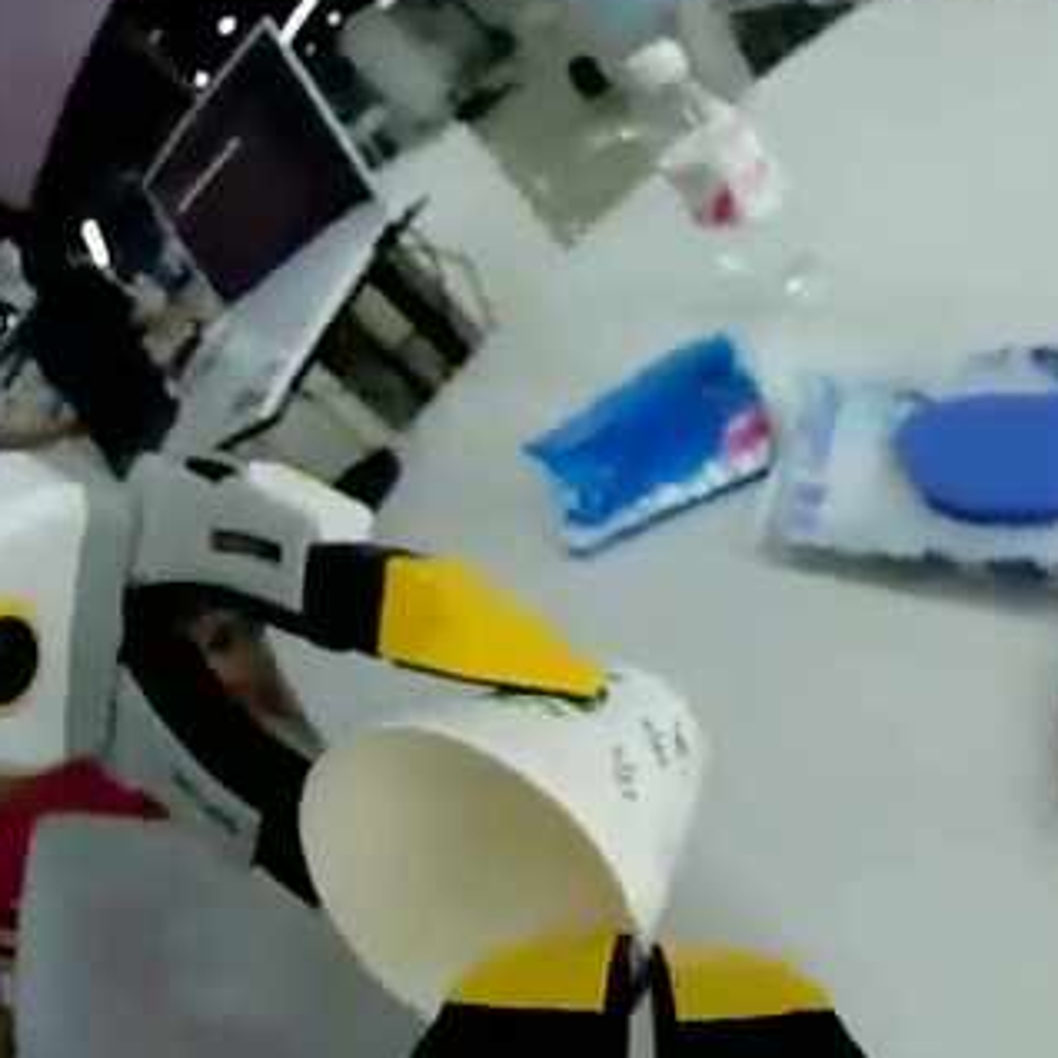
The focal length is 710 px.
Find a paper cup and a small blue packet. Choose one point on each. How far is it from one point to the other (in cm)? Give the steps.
Paper cup: at (477, 826), depth ≈ 11.3 cm
Small blue packet: at (677, 434), depth ≈ 36.2 cm
Difference across the image ≈ 14.4 cm
Depth difference = 36.2 − 11.3 = 24.9 cm
Total distance = √(difference across the image² + depth difference²) = √(14.4² + 24.9²) = 28.8 cm
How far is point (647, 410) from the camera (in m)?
0.355
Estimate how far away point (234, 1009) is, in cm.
23.3
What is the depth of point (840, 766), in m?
0.248
